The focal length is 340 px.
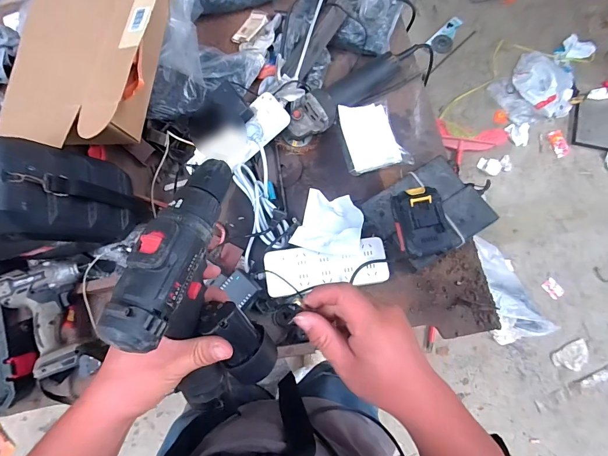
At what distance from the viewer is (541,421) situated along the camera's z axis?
122.6 centimetres

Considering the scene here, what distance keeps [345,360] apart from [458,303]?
0.434 metres

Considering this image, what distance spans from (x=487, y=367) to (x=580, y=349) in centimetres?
32.3

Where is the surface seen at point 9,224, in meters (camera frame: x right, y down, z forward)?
(-0.395, -0.005, 0.455)

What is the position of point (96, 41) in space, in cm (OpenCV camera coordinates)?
(-35.0, -31.6, 57.3)

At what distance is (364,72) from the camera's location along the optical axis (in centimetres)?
68.5

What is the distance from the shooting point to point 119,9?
0.594 m

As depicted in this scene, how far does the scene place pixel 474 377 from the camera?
1.297m

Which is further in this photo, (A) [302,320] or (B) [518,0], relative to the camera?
(B) [518,0]

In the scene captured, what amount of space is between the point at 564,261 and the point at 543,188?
277 mm

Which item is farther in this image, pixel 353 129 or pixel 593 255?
pixel 593 255

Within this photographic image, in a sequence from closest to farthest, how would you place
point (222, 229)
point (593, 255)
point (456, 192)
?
point (456, 192) → point (222, 229) → point (593, 255)

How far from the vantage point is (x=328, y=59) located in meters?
0.730

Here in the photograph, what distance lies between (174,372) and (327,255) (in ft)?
1.257

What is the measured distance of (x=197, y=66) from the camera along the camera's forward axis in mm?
706

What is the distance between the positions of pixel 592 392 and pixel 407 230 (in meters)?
1.205

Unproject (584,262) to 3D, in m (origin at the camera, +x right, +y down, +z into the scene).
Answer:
(1.019, 0.126, 1.233)

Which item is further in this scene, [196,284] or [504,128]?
[504,128]

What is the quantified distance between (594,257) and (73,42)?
165.0cm

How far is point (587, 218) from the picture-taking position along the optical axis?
4.177 ft

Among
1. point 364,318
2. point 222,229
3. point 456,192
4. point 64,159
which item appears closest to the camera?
point 364,318

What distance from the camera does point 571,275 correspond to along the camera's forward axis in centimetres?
122.7

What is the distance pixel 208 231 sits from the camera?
0.295 m
